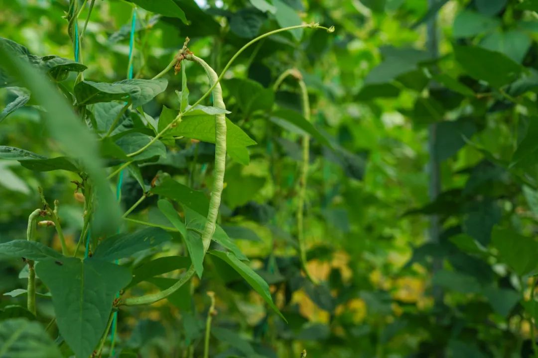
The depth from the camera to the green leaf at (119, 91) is 38 in.
